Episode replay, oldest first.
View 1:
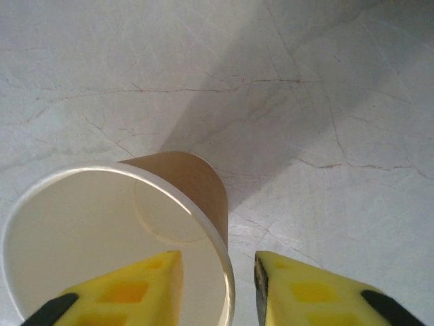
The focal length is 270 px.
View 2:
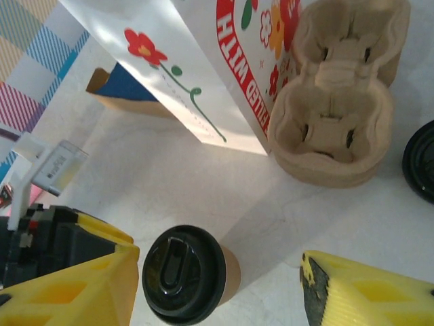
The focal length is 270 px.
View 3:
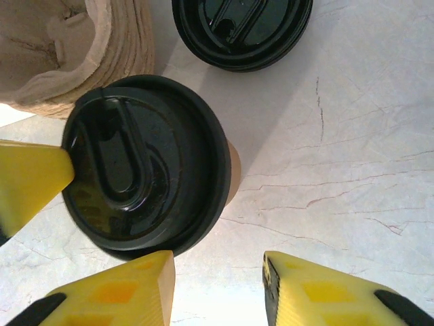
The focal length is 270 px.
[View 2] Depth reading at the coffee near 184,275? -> 23.5 cm
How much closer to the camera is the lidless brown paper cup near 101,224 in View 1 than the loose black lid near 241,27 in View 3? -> 3.7 cm
